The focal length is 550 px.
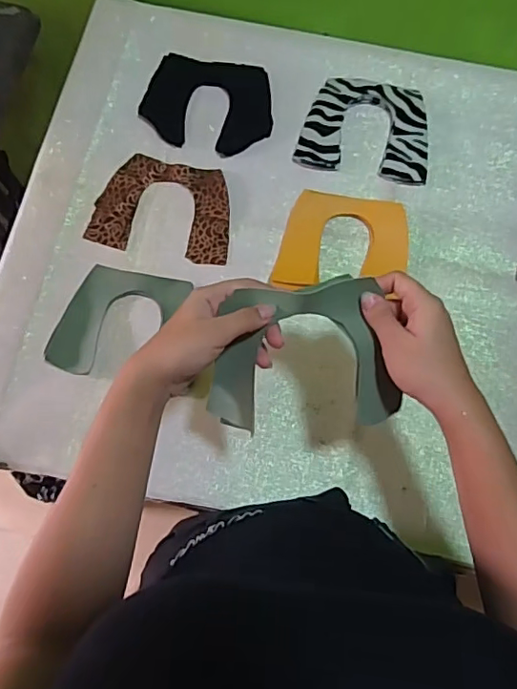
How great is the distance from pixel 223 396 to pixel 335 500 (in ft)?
0.419

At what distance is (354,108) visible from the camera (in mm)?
673

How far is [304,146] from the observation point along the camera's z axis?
66.2cm

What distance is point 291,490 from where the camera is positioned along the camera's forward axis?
22.61 inches

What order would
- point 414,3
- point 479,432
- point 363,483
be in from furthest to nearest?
point 414,3 → point 363,483 → point 479,432

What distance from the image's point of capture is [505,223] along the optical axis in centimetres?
64.5

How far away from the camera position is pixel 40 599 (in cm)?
35.6

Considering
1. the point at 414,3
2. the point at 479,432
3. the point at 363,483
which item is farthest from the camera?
the point at 414,3

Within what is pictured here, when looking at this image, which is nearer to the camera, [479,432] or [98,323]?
[479,432]

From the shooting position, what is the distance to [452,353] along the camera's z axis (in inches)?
15.73

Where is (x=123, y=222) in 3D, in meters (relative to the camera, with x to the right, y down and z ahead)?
(-0.160, -0.144, 0.648)

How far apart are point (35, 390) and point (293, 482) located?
29.2cm

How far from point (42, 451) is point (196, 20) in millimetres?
579

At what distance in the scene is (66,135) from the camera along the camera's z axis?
66.2cm

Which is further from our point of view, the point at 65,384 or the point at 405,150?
the point at 405,150

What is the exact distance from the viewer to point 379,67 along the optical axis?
2.283 ft

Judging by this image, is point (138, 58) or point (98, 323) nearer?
point (98, 323)

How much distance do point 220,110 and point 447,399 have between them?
0.477 meters

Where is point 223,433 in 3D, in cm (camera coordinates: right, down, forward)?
(-3.8, 9.6, 59.1)

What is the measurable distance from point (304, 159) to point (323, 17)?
0.203 m

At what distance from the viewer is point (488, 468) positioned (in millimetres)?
376

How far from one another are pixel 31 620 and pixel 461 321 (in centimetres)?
50.0

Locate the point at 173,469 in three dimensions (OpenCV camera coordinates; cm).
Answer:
(-9.0, 13.2, 57.7)
